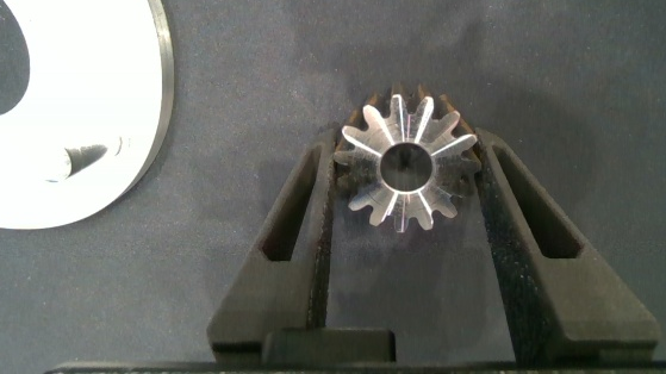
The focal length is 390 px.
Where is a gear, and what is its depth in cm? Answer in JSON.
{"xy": [405, 153], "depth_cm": 11.3}
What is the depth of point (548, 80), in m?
0.12
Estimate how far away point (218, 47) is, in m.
0.13
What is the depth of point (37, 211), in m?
0.14
